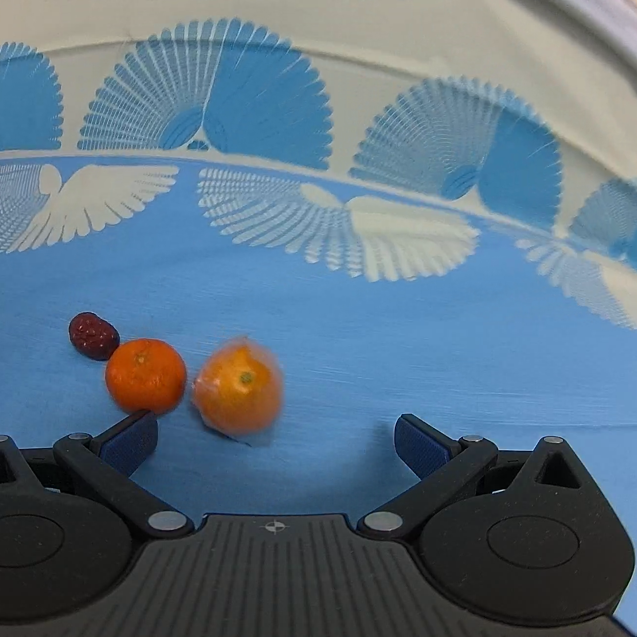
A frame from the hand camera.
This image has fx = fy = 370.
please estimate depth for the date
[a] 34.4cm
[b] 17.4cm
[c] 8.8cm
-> [b]
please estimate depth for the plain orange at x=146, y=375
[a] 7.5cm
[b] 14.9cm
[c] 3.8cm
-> [b]
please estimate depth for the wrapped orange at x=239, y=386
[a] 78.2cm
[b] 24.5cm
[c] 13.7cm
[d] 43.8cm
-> [c]
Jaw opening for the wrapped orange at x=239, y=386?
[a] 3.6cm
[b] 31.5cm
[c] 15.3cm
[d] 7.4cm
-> [a]
